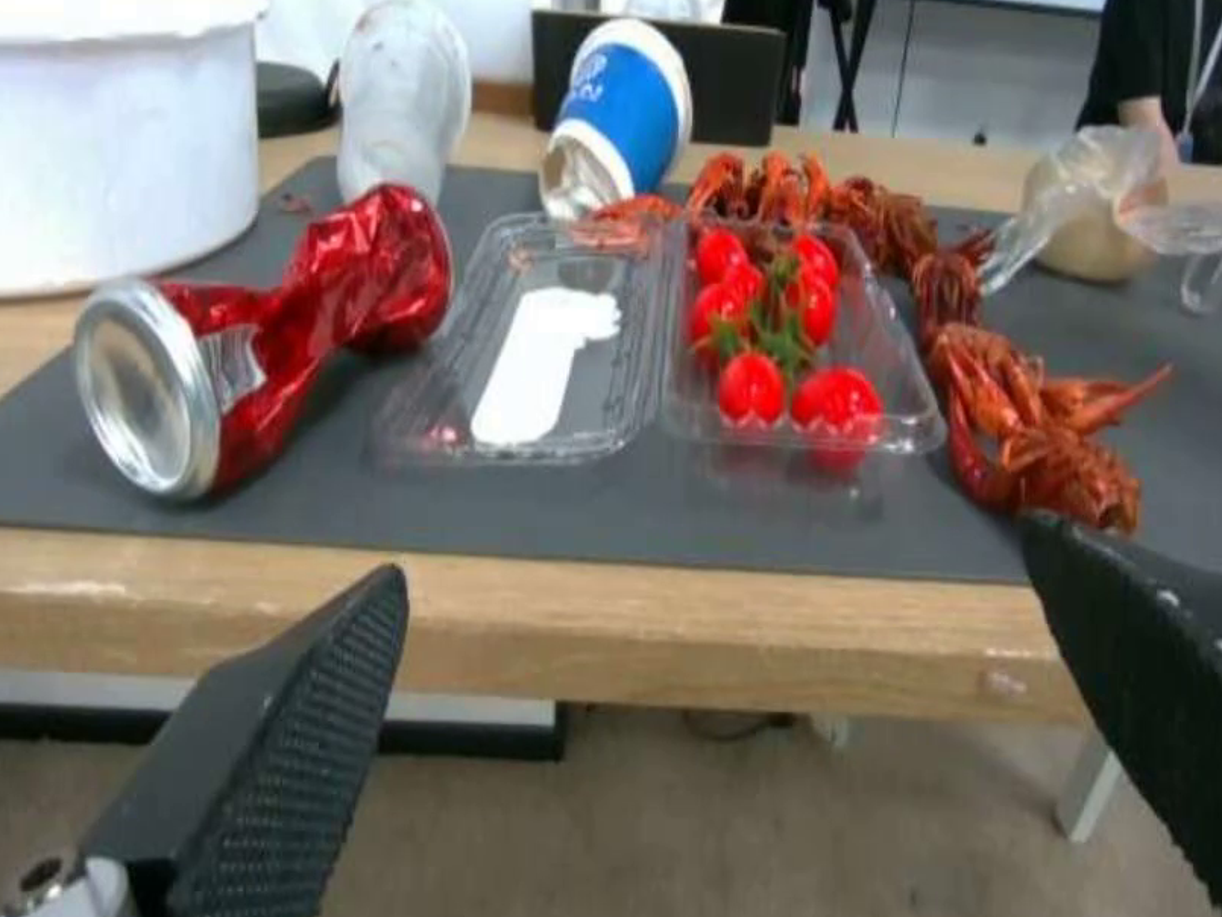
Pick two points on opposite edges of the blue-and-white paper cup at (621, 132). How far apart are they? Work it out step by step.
Real size ≈ 11.6 cm
Edges: (598, 207), (653, 28)
Size in pixels = √((653 - 598)² + (207 - 28)²) = 187 px
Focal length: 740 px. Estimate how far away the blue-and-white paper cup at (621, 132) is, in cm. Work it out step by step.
Depth = focal length × real size / size in pixels = 740 × 11.6 / 187 = 45.9 cm
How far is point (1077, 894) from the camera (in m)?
1.069
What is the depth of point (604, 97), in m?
0.461
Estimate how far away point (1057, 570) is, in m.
0.110
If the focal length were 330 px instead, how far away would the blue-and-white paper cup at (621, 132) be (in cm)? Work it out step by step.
Depth = focal length × real size / size in pixels = 330 × 11.6 / 187 = 20.5 cm
